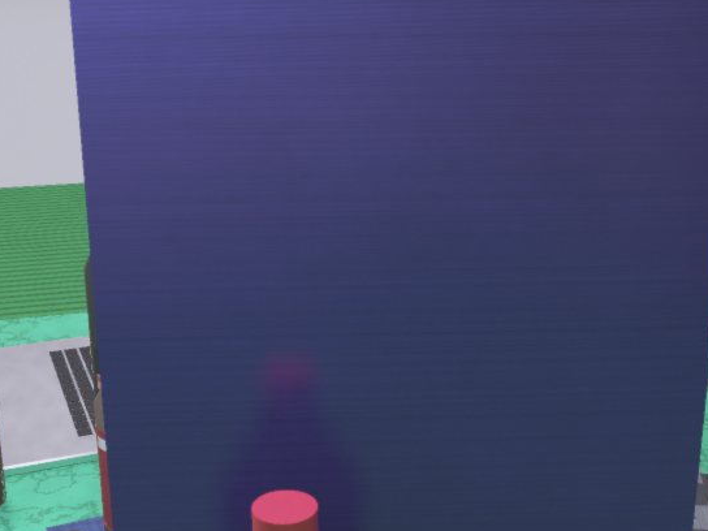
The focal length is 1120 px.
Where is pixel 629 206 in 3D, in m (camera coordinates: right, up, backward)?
(0.137, 0.030, -0.556)

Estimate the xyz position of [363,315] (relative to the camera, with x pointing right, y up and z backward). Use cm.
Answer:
(0.5, -2.5, -56.8)

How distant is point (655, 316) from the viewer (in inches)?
22.65

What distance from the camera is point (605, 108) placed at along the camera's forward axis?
1.773ft

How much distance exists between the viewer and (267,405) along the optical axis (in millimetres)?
581

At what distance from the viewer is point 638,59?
1.751 ft

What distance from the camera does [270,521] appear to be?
0.499 metres

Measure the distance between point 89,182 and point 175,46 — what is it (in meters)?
0.079

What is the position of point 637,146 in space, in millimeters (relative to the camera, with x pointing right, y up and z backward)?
(139, 58, -547)

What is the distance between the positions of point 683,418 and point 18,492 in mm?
774

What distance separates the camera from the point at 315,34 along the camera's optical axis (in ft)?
1.717

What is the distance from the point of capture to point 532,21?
1.725 ft

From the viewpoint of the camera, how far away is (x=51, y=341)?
151.0 centimetres

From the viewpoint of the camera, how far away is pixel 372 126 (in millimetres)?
538
